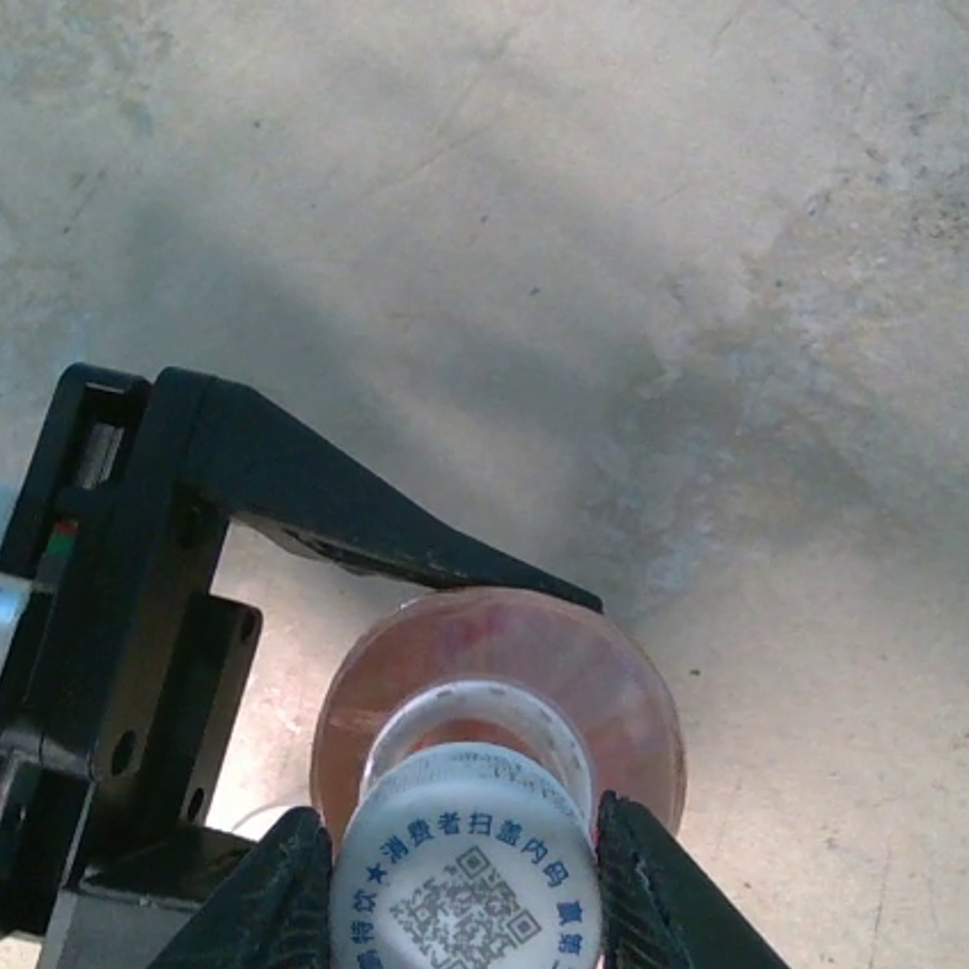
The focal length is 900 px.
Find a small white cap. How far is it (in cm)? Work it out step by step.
Position in the image: (463, 894)
Edge pixels: (331, 900), (596, 900)
Size in pixels = 596 - 331 = 265 px
True size ~ 2.6 cm
Distance from the camera = focal length * true size / size in pixels = 900 * 2.6 / 265 = 8.8 cm
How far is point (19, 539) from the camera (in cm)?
14.8
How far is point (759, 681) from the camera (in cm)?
27.8
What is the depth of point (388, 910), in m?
0.089
